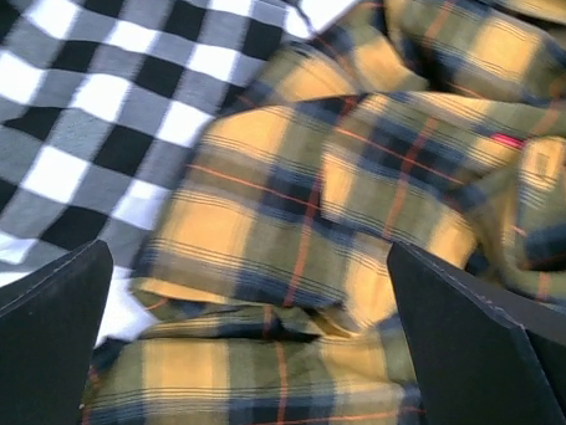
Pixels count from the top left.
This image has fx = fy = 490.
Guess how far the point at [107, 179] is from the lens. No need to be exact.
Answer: 0.40 m
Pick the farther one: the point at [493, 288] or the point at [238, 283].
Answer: the point at [238, 283]
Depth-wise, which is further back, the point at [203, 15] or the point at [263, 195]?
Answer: the point at [203, 15]
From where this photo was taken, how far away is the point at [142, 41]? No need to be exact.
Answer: 0.45 m
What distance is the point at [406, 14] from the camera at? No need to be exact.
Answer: 0.47 m
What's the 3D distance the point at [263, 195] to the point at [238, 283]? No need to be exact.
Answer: 0.07 m
